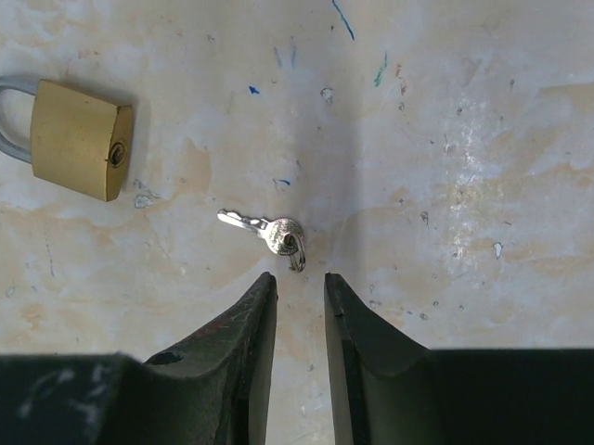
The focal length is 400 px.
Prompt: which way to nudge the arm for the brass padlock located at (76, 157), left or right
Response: left

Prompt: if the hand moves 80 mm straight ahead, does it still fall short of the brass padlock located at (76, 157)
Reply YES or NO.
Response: NO

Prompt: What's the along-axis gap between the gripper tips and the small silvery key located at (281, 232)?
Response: 1.9 cm

